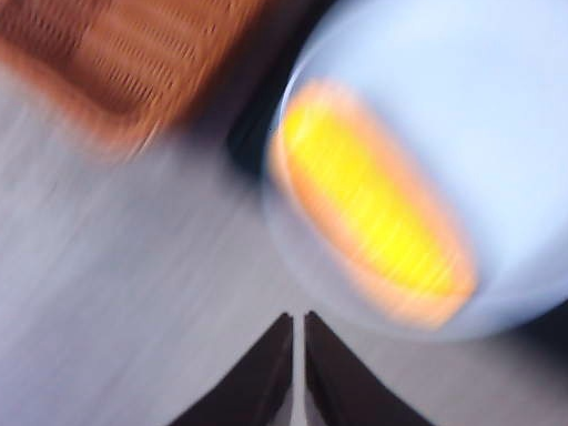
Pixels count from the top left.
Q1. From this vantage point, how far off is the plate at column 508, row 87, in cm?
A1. About 27.8 cm

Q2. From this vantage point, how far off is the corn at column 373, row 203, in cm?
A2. About 24.6 cm

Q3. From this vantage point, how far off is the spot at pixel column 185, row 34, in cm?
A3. About 35.3 cm

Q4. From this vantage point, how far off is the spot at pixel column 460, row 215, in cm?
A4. About 26.9 cm

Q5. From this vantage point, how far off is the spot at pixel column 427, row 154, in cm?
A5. About 28.4 cm

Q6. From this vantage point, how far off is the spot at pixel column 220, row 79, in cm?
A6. About 34.3 cm

